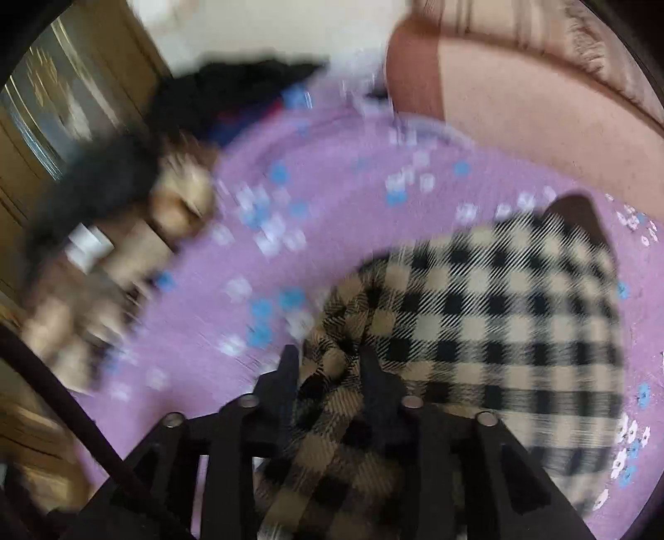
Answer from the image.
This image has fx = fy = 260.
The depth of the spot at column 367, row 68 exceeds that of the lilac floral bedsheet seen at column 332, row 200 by 65 mm.
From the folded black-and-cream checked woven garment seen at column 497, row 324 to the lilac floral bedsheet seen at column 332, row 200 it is 200 mm.
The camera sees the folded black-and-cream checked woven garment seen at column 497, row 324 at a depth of 141 mm.
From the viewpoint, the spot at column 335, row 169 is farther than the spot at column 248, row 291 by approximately 55 mm.
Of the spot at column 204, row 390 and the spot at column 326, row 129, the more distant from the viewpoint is the spot at column 326, row 129.
